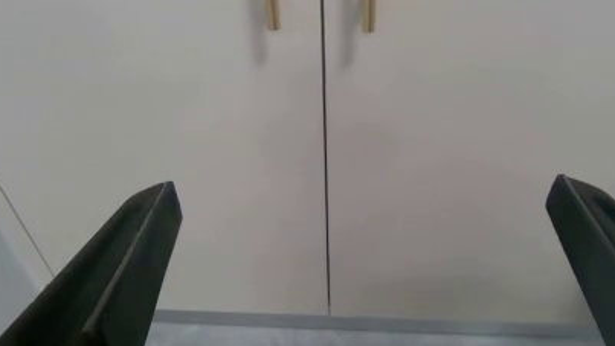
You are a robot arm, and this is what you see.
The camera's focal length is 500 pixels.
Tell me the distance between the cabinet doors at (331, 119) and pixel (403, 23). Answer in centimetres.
11 centimeters
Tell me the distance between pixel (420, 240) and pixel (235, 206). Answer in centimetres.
22 centimeters
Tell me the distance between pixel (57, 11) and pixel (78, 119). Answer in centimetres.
10 centimeters
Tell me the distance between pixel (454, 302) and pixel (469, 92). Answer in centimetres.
31 centimeters
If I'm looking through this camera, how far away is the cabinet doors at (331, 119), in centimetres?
48 centimeters
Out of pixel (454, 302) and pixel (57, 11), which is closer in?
Pixel (57, 11)
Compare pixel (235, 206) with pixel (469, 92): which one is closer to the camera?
Pixel (469, 92)
